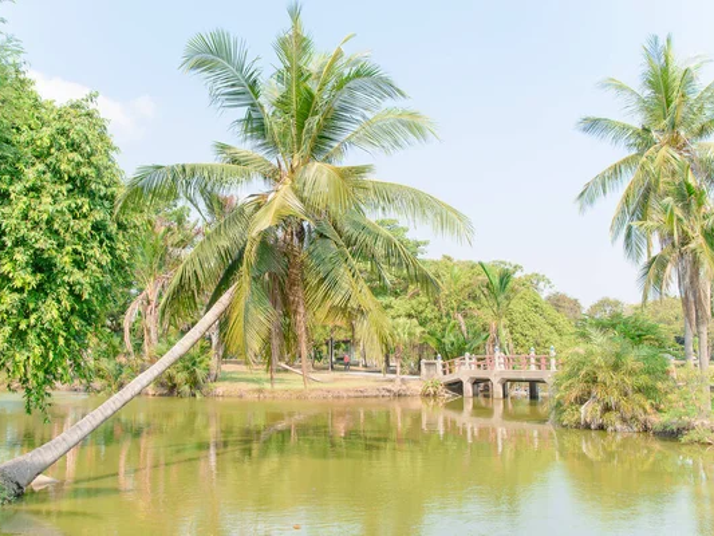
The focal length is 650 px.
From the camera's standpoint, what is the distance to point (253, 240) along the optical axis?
379 inches

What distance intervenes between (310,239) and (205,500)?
444cm

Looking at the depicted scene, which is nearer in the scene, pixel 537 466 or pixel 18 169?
pixel 18 169

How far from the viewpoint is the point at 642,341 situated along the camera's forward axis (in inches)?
939

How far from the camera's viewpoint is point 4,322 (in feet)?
30.9

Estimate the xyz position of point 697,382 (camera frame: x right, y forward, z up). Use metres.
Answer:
(7.82, 15.18, -2.63)

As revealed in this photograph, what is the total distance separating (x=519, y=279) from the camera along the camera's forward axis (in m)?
34.5

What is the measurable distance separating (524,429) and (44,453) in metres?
12.9

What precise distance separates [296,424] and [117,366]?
37.2 feet

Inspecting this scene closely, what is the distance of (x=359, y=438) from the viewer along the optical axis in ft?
51.5

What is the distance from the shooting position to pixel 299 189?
9987mm

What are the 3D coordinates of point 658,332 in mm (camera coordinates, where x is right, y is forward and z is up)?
(10782, 23577, -2325)

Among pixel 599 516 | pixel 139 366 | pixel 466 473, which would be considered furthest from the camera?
pixel 139 366

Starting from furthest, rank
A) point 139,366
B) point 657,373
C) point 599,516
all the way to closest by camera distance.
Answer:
point 139,366, point 657,373, point 599,516

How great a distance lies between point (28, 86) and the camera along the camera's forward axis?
10741 mm

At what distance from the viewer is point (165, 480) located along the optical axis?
1060 cm

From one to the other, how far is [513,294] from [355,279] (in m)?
22.2

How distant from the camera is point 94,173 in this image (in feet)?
31.4

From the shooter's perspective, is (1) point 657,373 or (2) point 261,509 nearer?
(2) point 261,509

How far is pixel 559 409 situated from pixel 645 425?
2539mm

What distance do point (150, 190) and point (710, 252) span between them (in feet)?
41.1

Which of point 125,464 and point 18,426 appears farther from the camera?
point 18,426

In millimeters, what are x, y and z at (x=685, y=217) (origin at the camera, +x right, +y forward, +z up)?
(8090, 16264, 1240)
